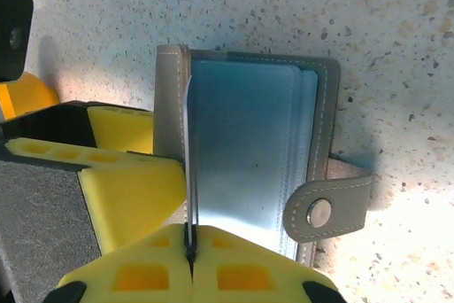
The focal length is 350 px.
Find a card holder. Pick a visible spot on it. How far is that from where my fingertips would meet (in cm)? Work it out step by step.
Where the fingertips would meet: at (193, 243), depth ≈ 9.3 cm
Card holder: at (278, 128), depth ≈ 14.2 cm
Ahead = object depth − fingertip depth = 14.2 − 9.3 = 4.9 cm
Right of the fingertips ≈ 3.6 cm
Down from the fingertips ≈ -2.9 cm
Straight-line distance = √(ahead² + right² + down²) = √(4.9² + 3.6² + (-2.9)²) = 6.7 cm
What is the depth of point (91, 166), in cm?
10.7
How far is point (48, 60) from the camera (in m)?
0.434
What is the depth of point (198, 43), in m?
0.199
